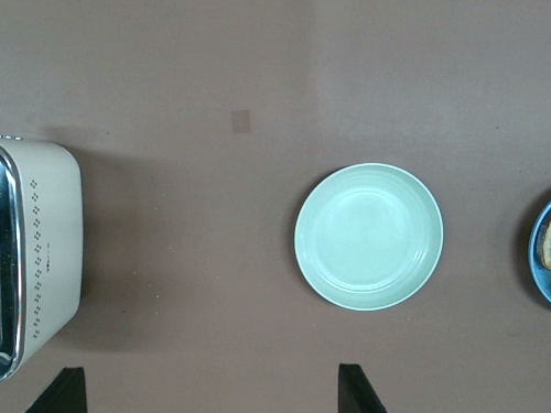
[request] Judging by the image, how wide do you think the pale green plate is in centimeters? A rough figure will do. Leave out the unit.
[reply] 20
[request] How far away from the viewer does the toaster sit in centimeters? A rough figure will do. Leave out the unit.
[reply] 46
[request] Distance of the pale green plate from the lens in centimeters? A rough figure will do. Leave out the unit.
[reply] 58
